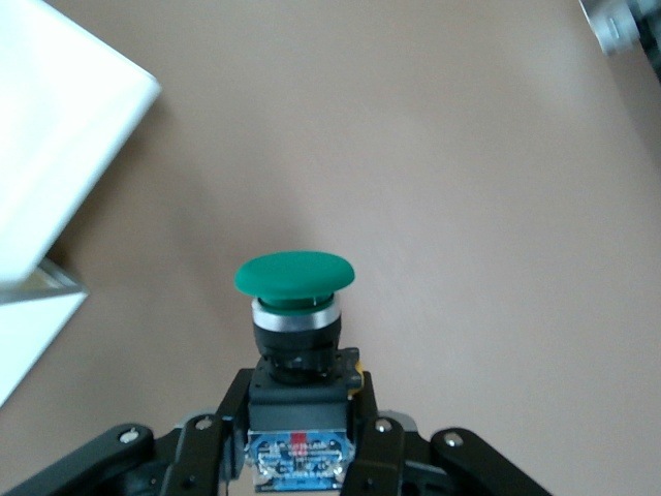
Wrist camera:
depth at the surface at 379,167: 15.5 inches
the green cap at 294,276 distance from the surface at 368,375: 2.1 inches
